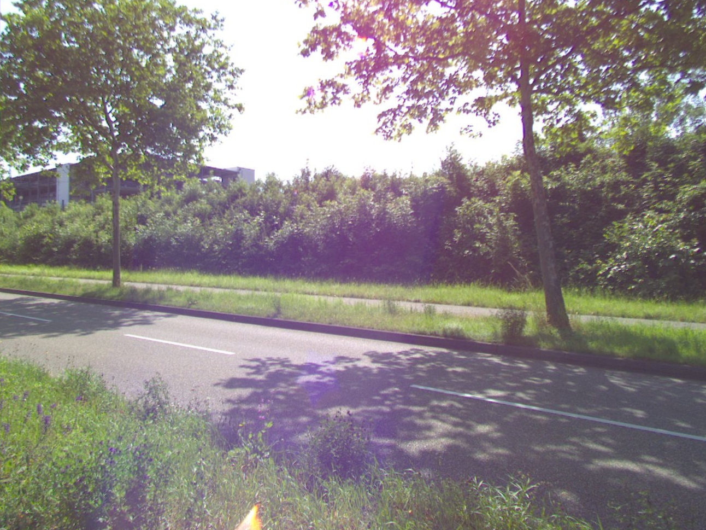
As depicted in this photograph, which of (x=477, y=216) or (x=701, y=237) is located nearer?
(x=701, y=237)

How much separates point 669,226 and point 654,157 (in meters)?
5.54

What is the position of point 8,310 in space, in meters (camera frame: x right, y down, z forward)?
(-9.45, 1.25, 13.97)

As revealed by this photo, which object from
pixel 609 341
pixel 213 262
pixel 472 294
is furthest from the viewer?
pixel 213 262

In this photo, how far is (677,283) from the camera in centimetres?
1831

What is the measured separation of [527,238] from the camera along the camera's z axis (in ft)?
74.3

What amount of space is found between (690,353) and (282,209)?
81.1 feet

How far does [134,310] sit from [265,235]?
14.7 meters

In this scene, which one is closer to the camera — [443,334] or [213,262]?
[443,334]

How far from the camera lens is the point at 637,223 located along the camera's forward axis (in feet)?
73.2

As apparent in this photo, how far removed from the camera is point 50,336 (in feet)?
31.8

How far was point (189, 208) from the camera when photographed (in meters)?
41.0

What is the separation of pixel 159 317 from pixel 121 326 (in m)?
1.94

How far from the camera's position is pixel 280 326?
1172 cm

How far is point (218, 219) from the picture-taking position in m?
36.4

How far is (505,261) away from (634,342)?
491 inches

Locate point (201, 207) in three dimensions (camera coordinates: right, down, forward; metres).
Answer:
(-10.53, -3.87, 36.83)

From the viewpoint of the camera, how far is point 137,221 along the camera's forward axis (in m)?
40.1

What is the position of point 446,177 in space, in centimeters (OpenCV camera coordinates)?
(478, -444, 2902)

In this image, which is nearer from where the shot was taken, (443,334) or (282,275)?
(443,334)

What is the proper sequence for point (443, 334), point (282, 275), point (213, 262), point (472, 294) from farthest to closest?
1. point (213, 262)
2. point (282, 275)
3. point (472, 294)
4. point (443, 334)

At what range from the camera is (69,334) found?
10.0 meters

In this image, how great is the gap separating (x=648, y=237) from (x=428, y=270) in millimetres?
7962
